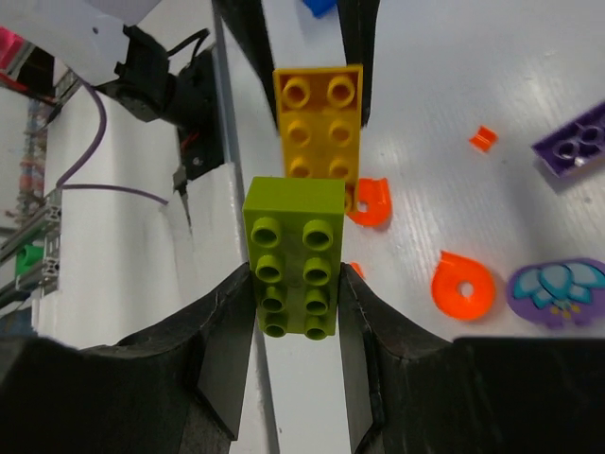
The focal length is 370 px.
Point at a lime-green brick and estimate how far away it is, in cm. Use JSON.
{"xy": [293, 215], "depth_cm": 11.2}
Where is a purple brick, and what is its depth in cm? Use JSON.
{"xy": [574, 146], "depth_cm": 25.3}
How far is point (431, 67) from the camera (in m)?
0.35
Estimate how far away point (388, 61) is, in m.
0.38
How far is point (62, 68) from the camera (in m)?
0.95
